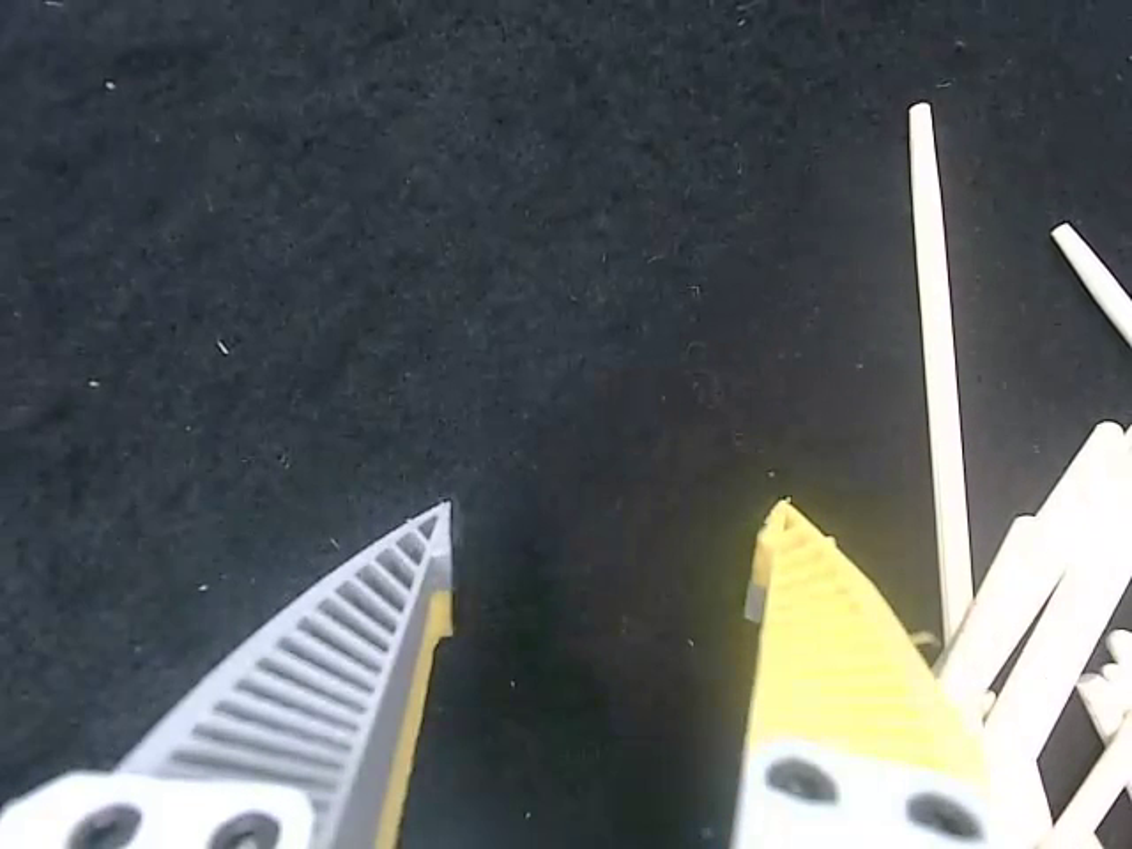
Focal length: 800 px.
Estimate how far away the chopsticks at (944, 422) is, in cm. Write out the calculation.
Real size ~ 11.8 cm
Edges: (921, 103), (959, 627)
Size in pixels = sqrt((959 - 921)**2 + (627 - 103)**2) = 525 px
Depth = focal length * real size / size in pixels = 800 * 11.8 / 525 = 18.0 cm
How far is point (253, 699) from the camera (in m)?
0.09
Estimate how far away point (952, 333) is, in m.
0.18
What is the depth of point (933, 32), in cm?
19.3
